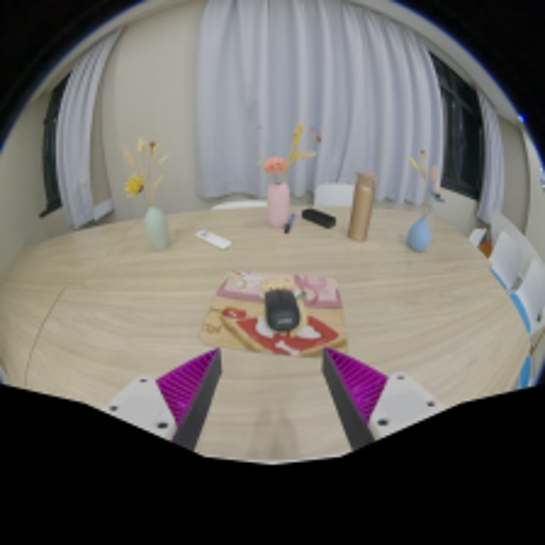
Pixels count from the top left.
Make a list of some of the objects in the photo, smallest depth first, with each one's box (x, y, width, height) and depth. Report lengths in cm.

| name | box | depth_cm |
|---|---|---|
| black computer mouse | [265, 290, 34, 41] | 35.3 |
| colorful mouse pad | [200, 272, 148, 86] | 38.3 |
| artificial flower | [124, 175, 20, 22] | 43.9 |
| light green vase | [144, 207, 26, 44] | 50.8 |
| brown bottle | [348, 173, 29, 68] | 53.7 |
| artificial flower | [263, 156, 24, 19] | 53.9 |
| blue vase | [406, 214, 25, 39] | 55.1 |
| white remote control | [197, 231, 34, 17] | 60.7 |
| pink vase | [268, 182, 22, 47] | 61.8 |
| black case | [302, 209, 34, 20] | 71.1 |
| white chair | [314, 182, 41, 25] | 118.8 |

